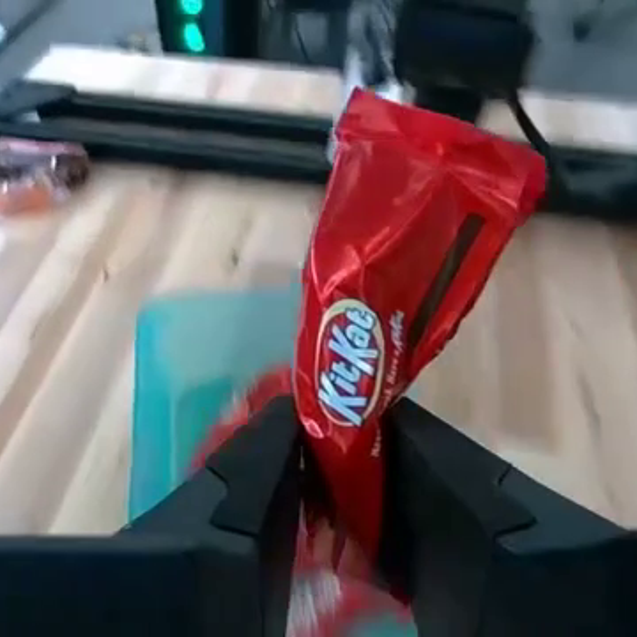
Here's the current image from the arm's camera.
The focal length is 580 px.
which direction does the green bucket @ (x=206, y=383) need to be dragged to reach the red KitKat @ (x=406, y=303), right or left? -> Right
Against the red KitKat @ (x=406, y=303), is the green bucket @ (x=206, y=383) farther from or nearer to the camera? Reply farther or closer. -> Farther
